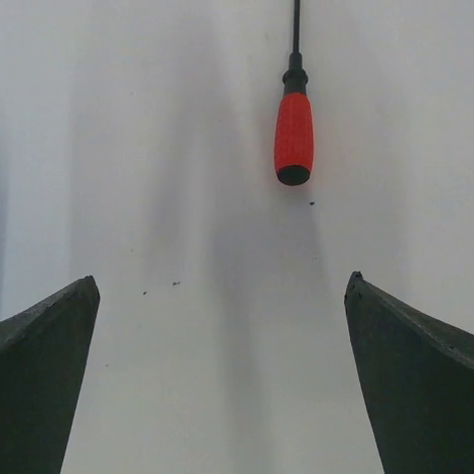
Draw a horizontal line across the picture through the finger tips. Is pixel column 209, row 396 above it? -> no
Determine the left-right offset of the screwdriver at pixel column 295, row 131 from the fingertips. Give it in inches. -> 1.6 inches to the right
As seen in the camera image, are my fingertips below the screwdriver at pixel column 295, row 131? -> yes
